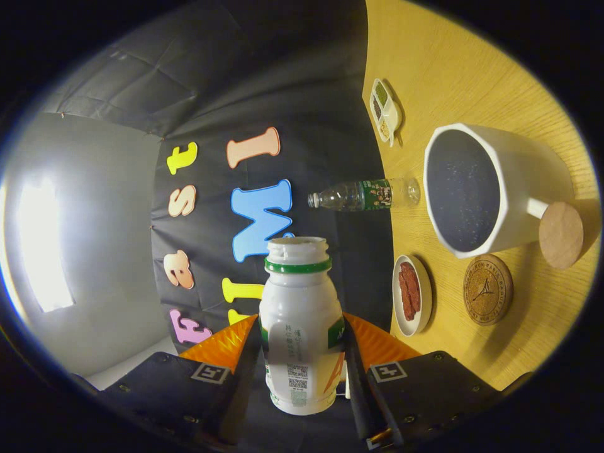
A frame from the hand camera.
Input: Can you see whether point (178, 116) or point (412, 326) is farther from the camera?
(A) point (178, 116) (B) point (412, 326)
Output: A
Input: Can you see whether point (207, 292) or point (228, 340) is farther from the camera?
(A) point (228, 340) (B) point (207, 292)
Output: B
Input: Can you see whether point (189, 325) or point (423, 302) is farther from the camera?
(A) point (189, 325) (B) point (423, 302)
Output: A
Input: What distance separates point (178, 116) from point (207, 292)?
(A) 174.9 cm (B) 290.5 cm (C) 105.4 cm
Output: C
Input: What distance separates point (450, 203) from the camera?
(A) 7.0 cm (B) 10.6 cm (C) 4.6 cm
Output: B
Input: Based on this photo, what's the distance between point (189, 325) and point (412, 326)?
(A) 238.0 cm (B) 111.9 cm
Output: B
